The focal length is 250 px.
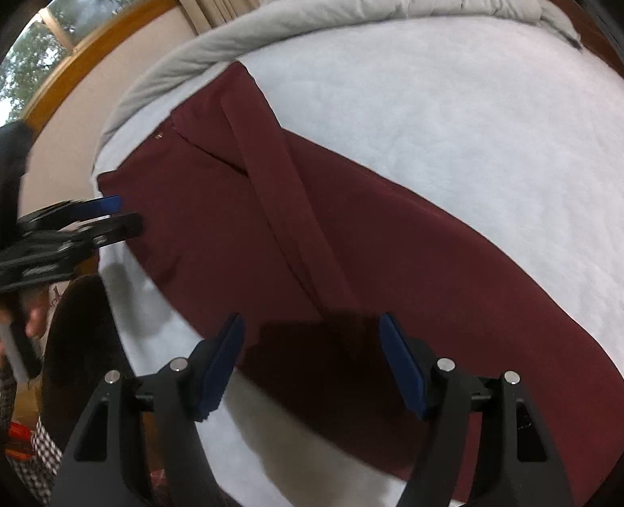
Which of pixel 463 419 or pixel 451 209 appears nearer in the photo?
pixel 463 419

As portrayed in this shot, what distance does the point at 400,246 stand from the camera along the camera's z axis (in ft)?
0.50

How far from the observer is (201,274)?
197 mm

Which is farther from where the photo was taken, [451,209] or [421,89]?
[421,89]

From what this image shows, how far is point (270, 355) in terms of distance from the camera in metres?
0.16

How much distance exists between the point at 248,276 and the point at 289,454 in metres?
0.14

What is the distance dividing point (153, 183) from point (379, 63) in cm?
37.9

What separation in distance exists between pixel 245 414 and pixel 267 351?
5.5 cm

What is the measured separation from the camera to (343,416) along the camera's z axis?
0.13 metres

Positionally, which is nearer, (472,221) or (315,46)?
(472,221)

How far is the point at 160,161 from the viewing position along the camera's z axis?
27.1 centimetres

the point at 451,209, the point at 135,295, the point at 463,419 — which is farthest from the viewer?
the point at 135,295

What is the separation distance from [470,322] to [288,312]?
120 millimetres

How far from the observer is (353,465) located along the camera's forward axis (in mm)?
116

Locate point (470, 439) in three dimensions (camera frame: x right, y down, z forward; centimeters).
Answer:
(10.2, 11.9, 9.9)

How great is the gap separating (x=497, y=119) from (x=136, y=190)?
46.7cm

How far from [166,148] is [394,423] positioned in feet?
1.29

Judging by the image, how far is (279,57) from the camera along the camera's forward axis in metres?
0.39

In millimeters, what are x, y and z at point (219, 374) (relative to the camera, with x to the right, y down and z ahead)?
(-33, 43, 76)

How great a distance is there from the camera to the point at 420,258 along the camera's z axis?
14.7cm

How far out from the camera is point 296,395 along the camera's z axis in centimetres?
14.5

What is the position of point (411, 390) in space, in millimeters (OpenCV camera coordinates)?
(34, 46, 69)

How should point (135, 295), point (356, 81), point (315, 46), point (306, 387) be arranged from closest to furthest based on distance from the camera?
point (306, 387) < point (135, 295) < point (356, 81) < point (315, 46)
